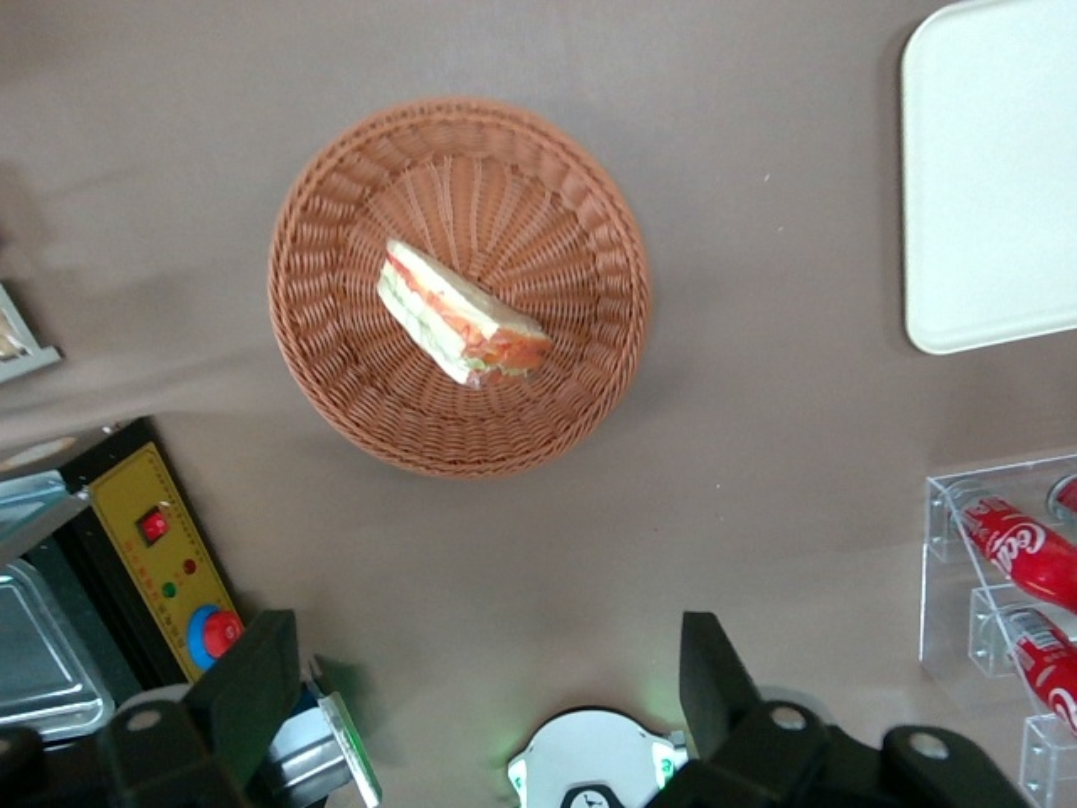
Operator: Before I do anything, I need to know how wide the basket at column 337, row 202 is. I need it in millimetres.
Robot: 293
Operator: Report the depth value at the sandwich at column 453, row 315. I need it in millimetres.
Robot: 454
